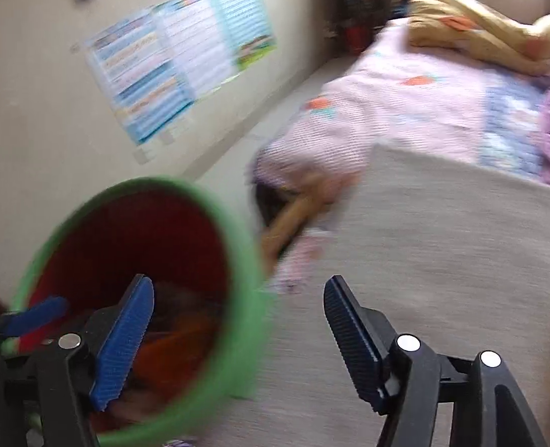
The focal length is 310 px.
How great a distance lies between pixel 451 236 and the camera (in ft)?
0.755

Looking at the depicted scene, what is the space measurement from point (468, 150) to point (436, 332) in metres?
0.755

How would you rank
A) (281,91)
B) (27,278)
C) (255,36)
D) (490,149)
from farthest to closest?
(281,91) > (255,36) > (490,149) > (27,278)

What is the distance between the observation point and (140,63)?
115.4cm

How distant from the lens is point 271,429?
0.169 m

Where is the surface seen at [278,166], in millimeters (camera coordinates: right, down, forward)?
(9, -153, 823)

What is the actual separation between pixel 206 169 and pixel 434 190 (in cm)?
156.1

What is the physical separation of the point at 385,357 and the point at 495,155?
0.893m

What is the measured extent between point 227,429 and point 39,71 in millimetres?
1277

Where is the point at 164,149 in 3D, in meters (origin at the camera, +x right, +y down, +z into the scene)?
(-0.547, -0.370, 1.440)

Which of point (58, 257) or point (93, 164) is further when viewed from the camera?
point (93, 164)

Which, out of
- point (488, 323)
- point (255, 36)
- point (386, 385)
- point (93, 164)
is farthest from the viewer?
point (255, 36)

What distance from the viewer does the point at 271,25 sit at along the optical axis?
1.712m

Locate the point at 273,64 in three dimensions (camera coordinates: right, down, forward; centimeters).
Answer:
(1.2, -104.7, 185.3)

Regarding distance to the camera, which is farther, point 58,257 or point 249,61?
point 249,61

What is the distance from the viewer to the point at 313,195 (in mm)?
737

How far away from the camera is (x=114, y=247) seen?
0.963 feet

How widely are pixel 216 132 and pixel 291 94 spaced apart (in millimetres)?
710

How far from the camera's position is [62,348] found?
0.206 feet

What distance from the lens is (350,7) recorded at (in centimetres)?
207.5

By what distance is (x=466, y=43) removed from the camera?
3.382ft

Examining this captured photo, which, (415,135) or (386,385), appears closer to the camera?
(386,385)

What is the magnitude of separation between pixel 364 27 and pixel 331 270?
2.609 meters
